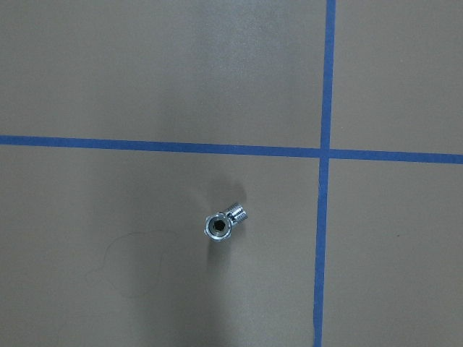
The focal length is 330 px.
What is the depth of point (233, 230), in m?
0.35
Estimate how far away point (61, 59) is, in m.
0.36
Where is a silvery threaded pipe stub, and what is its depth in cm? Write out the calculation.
Pixel: (221, 223)
Edges: (220, 212), (230, 233)
Span in pixels = √((230 - 220)² + (233 - 212)²) = 23 px
True span ≈ 2.1 cm
Depth = focal length · true span / span in pixels = 330 · 2.1 / 23 = 30.1 cm
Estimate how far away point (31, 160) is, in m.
0.36
